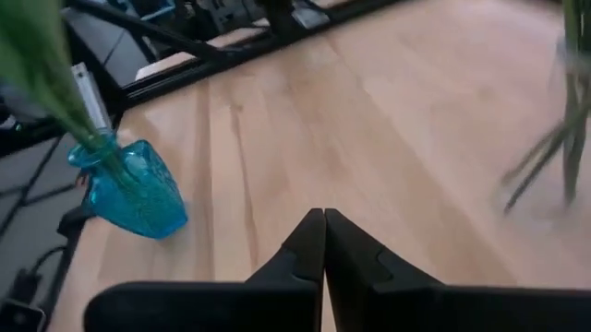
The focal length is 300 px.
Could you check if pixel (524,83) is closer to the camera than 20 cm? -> No.
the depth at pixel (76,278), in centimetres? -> ~33.3 cm.
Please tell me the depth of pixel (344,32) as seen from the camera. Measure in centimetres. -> ~55.2 cm.
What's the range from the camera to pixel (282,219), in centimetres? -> ~31.0 cm.
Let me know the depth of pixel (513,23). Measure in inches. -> ~16.8 in.
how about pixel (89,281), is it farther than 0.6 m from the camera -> No.
